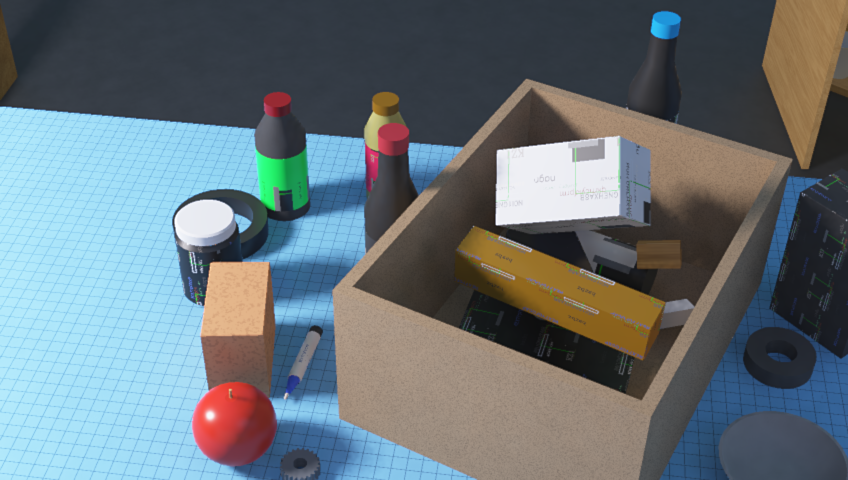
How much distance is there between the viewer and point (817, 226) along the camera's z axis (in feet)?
3.96

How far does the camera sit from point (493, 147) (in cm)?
128.5

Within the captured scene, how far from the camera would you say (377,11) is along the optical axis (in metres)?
3.04

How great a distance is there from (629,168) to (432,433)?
307 mm

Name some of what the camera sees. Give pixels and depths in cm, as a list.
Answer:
- box [239,325]: 115.6 cm
- bottle [282,160]: 136.1 cm

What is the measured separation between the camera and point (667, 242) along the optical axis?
1255 millimetres

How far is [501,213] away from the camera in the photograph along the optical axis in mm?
1181

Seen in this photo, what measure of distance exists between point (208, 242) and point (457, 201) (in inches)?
10.19

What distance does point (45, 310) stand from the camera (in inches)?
51.08

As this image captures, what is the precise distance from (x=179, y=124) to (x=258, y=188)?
0.18 meters

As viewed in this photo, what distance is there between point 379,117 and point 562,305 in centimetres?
35.5

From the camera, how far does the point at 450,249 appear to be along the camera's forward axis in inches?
50.02

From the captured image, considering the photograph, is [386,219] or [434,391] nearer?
[434,391]

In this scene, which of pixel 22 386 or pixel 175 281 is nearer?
pixel 22 386

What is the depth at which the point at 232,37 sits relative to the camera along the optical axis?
2.94 metres

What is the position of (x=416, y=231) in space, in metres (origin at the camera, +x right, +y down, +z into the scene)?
(-0.007, -0.008, 1.171)

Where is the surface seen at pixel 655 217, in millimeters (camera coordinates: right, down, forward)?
(258, -25, 1349)

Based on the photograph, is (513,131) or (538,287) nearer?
(538,287)
